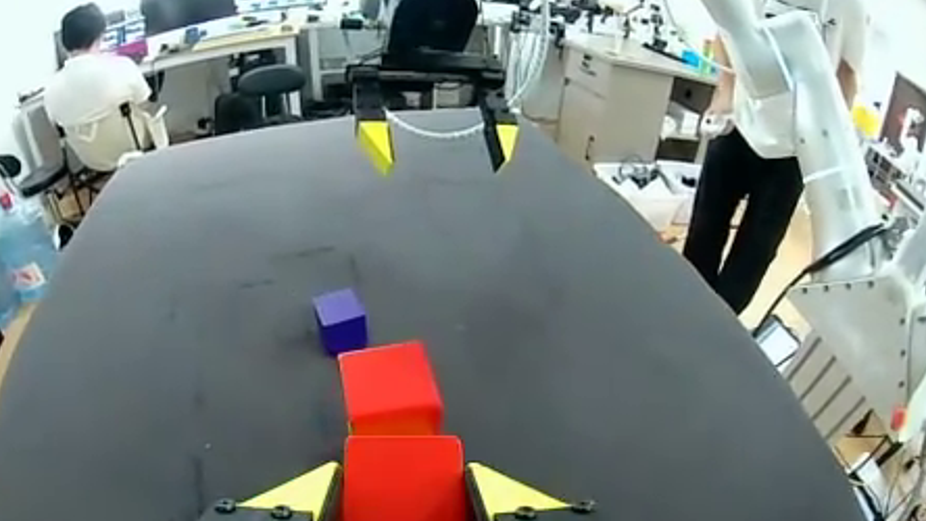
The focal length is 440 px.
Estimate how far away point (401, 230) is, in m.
0.43
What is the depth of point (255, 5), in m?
2.15
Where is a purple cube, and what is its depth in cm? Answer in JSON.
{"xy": [343, 324], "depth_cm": 29.4}
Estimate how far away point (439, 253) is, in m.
0.40
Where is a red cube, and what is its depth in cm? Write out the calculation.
Pixel: (388, 382)
Edges: (344, 399), (437, 386)
Apparent size = √((437 − 344)² + (399 − 386)²) = 94 px
Real size ≈ 3.1 cm
Distance = focal length × real size ÷ apparent size = 440 × 3.1 ÷ 94 = 14.5 cm
